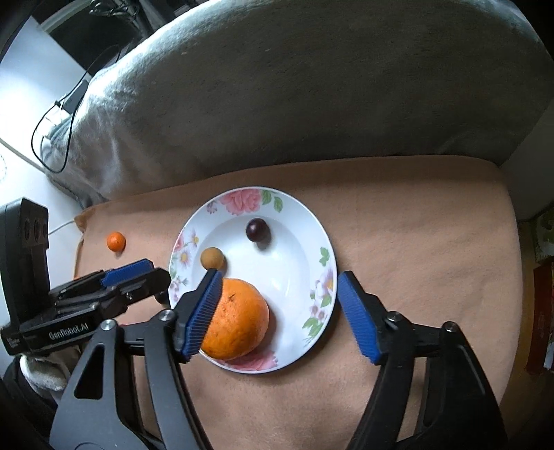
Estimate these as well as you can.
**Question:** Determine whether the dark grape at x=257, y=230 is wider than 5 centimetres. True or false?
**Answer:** False

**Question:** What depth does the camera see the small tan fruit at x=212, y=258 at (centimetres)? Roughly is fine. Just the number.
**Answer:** 21

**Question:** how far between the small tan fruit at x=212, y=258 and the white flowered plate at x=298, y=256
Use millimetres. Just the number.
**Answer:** 89

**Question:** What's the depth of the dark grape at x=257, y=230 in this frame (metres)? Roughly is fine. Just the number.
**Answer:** 0.20

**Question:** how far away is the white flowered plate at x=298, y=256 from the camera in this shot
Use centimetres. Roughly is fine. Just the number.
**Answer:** 19

